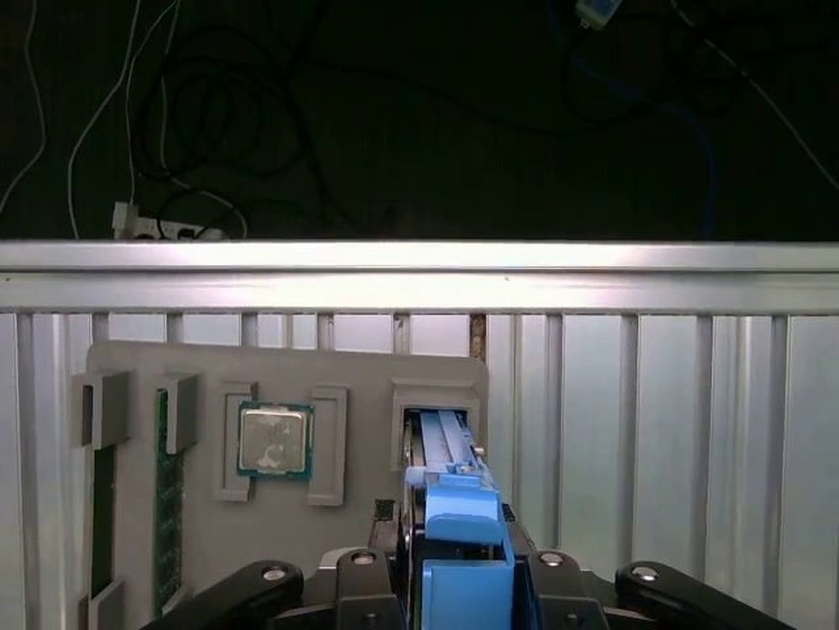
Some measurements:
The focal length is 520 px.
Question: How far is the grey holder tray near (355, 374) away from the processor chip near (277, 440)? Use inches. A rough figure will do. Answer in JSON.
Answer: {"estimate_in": 2}

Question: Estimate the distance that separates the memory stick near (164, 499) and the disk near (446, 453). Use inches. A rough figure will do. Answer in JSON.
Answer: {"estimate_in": 6}

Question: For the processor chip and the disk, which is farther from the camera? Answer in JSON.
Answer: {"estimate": "processor chip"}

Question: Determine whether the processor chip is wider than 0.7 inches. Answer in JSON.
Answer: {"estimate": true}

